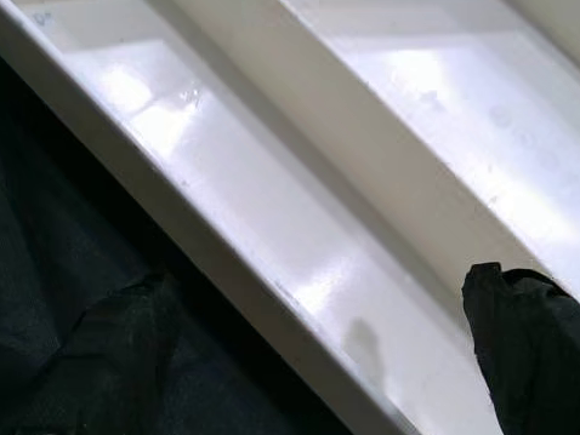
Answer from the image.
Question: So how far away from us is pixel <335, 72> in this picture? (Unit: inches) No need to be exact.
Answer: 6

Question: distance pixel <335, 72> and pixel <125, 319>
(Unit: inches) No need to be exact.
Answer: 4

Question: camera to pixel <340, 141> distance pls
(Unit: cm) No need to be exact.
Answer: 17

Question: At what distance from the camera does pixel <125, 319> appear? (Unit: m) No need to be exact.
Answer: 0.08

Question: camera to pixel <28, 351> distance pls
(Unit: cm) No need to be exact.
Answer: 11

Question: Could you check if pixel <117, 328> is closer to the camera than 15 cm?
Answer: yep

